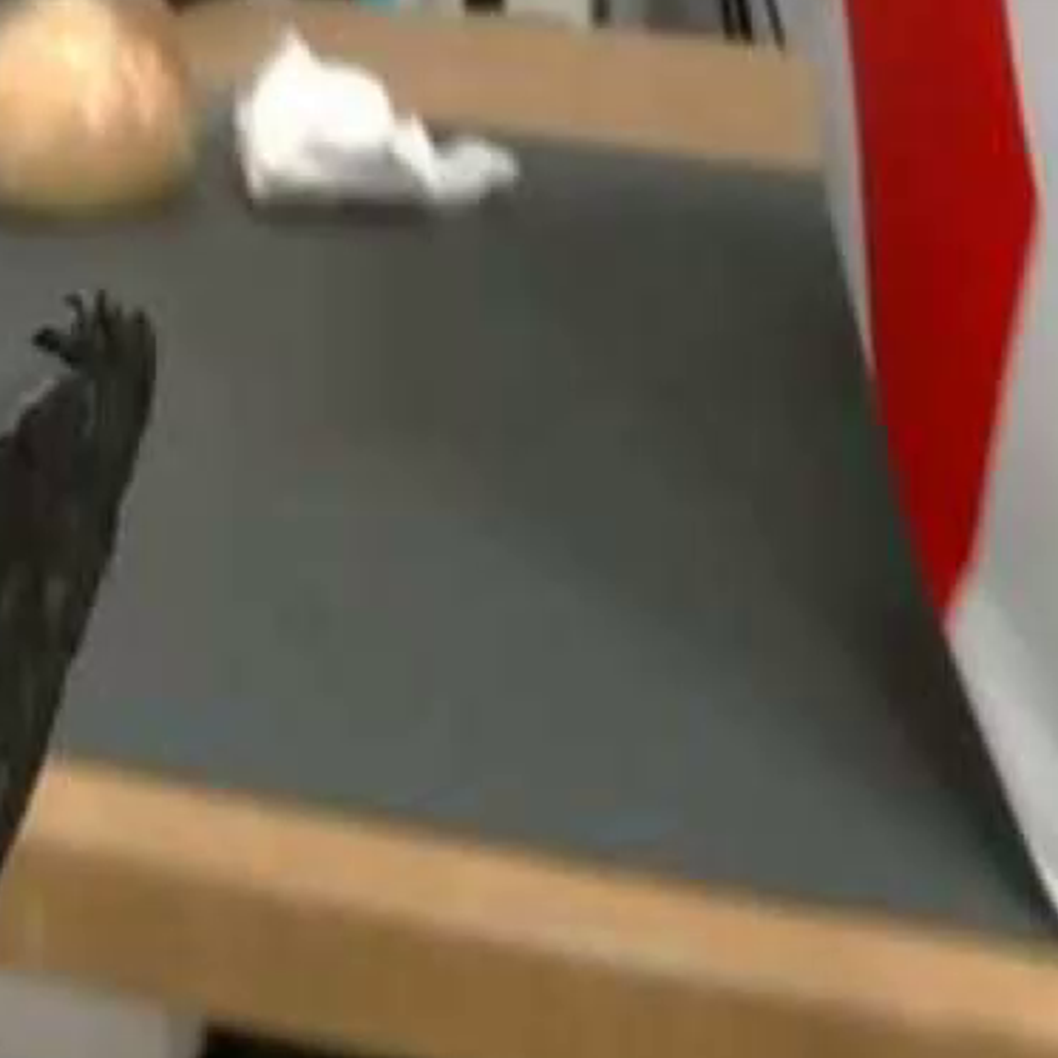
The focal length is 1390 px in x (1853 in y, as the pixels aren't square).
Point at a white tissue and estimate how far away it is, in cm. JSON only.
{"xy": [327, 134], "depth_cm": 48.5}
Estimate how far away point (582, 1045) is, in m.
0.22
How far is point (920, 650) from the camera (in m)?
0.28
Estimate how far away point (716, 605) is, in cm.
29.6
